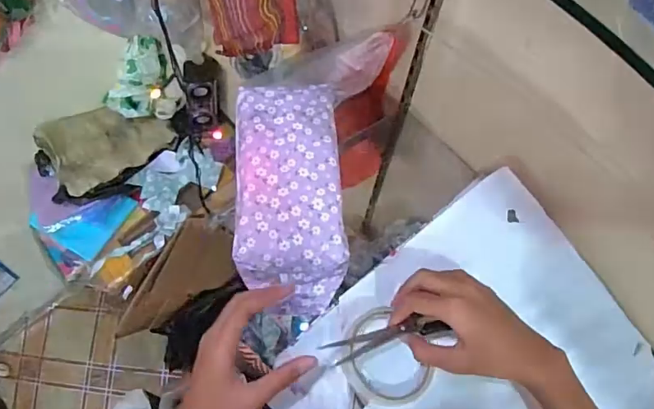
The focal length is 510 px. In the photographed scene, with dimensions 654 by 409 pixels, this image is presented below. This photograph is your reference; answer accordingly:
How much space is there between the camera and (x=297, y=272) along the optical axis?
46.3 cm

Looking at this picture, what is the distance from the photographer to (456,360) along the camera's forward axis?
0.39 m

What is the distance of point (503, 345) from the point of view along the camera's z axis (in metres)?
0.37

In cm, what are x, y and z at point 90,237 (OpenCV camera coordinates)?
(-46.4, 5.0, 91.9)

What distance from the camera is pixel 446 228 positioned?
51.3 cm

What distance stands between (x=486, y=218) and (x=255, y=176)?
239 millimetres

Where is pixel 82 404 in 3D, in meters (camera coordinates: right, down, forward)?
(-0.734, 0.570, 1.292)

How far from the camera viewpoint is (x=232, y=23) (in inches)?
21.49

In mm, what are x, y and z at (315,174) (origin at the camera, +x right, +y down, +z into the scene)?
(-11, -29, 484)

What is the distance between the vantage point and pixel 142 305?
3.385 feet

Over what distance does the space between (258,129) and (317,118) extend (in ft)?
0.21

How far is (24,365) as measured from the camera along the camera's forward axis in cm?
131.1

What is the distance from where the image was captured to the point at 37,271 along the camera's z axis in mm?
1416

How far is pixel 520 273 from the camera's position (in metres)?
0.50

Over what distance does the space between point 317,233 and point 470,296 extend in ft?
0.48
